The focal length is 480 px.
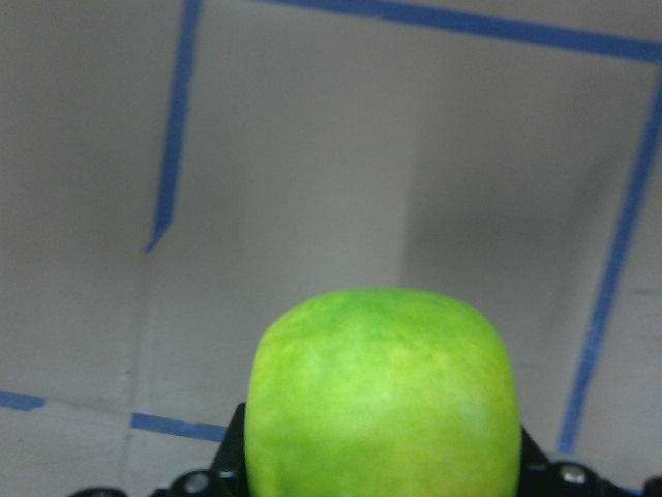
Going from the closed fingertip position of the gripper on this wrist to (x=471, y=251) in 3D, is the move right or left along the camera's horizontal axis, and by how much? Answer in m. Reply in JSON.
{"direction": "right", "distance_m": 0.062}

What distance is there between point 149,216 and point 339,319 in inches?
6.53

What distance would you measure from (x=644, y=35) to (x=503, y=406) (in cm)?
21.5

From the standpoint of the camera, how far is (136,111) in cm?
25.3

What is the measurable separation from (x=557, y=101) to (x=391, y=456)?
206 millimetres

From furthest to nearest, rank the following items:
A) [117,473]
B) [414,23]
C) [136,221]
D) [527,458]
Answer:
[117,473] > [136,221] > [414,23] > [527,458]

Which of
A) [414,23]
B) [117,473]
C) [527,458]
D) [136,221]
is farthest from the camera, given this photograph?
[117,473]

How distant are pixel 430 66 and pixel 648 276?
0.161 meters

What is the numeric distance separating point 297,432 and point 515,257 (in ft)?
0.584

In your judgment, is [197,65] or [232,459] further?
[197,65]

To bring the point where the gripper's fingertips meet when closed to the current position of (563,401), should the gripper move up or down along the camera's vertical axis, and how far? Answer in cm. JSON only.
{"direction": "down", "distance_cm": 2.8}

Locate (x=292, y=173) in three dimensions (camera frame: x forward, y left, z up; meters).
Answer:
(0.256, 0.022, 0.040)

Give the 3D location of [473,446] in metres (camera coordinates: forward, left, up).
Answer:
(0.119, -0.035, -0.049)

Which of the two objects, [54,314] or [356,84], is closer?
[356,84]

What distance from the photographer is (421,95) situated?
0.811 ft

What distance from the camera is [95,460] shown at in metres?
0.285

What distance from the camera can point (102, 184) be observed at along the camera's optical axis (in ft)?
0.853

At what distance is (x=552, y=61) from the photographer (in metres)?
0.242

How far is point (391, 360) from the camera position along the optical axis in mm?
126

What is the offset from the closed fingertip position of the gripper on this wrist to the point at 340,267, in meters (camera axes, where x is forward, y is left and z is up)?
(0.102, 0.008, 0.047)

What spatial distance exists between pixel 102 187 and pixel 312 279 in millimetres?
124

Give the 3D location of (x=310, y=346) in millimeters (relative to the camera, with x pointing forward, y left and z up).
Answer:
(133, 6, -27)

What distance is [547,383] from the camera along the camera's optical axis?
268 millimetres

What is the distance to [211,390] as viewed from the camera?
0.276 meters

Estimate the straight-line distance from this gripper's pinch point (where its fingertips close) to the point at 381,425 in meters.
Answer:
0.046

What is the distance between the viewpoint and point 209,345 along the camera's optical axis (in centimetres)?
27.2
